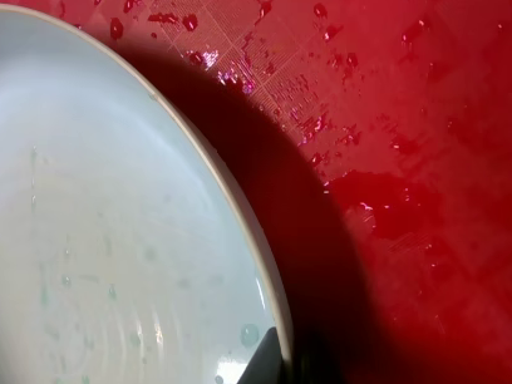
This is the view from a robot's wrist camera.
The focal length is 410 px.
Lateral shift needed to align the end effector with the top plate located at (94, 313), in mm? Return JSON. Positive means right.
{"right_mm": -59}
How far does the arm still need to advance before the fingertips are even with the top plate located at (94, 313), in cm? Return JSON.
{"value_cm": 2.3}
